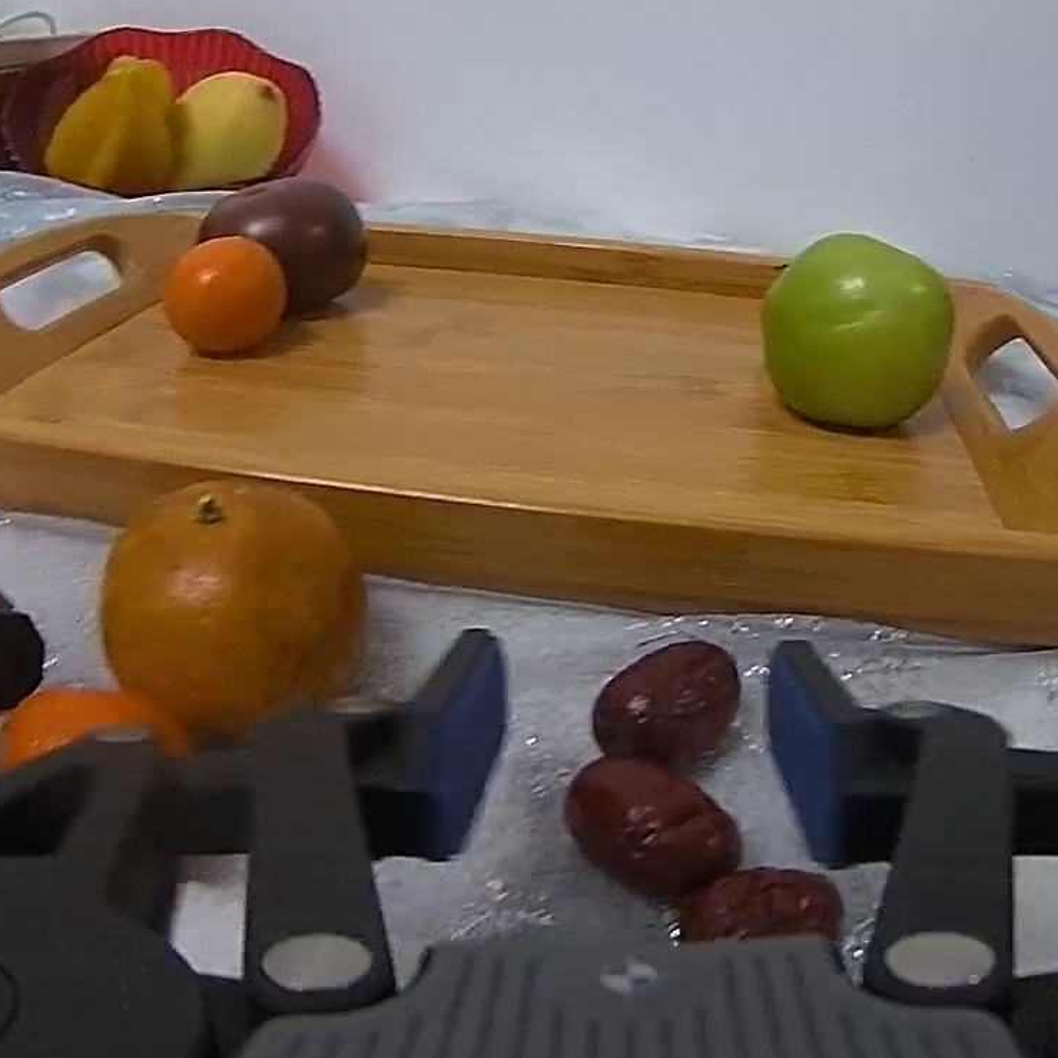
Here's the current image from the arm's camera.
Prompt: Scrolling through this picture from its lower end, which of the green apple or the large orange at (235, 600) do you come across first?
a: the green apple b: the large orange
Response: b

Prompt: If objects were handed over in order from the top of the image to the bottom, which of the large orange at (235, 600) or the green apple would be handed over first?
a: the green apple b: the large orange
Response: a

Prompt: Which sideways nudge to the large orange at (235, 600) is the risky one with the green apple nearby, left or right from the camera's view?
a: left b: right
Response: b

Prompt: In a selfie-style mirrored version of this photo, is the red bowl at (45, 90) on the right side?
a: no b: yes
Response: b

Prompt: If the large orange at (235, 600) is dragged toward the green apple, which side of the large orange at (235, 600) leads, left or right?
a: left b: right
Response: b

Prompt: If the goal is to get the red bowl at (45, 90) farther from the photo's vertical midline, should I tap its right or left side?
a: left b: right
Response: b

